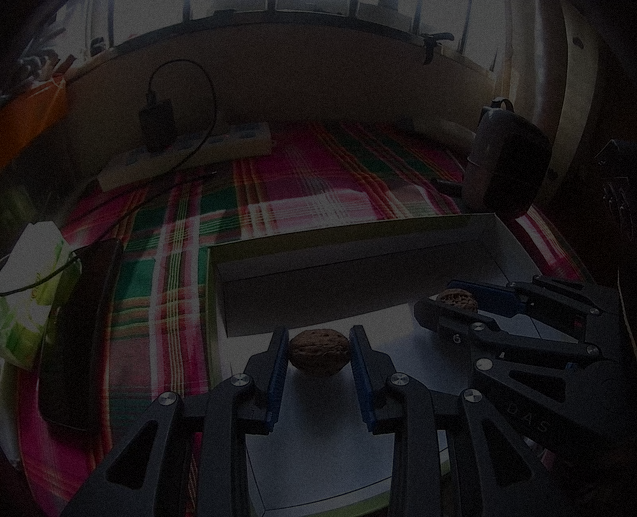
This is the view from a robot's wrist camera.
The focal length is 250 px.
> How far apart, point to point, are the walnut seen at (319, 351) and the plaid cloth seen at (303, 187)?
178 millimeters
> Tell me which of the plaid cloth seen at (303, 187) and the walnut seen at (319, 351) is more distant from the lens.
the plaid cloth
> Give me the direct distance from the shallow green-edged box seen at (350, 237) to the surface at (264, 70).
350 millimeters
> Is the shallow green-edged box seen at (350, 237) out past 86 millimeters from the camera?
yes
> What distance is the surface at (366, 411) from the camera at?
73 millimeters
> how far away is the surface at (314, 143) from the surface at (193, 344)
304 millimeters
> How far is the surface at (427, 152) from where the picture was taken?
351 millimeters
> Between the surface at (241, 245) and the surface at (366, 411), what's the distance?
108 millimeters
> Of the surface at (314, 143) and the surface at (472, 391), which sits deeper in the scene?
the surface at (314, 143)
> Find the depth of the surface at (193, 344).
129 millimeters
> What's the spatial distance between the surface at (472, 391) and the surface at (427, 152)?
398 millimeters
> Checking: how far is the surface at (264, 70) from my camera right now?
294 millimeters
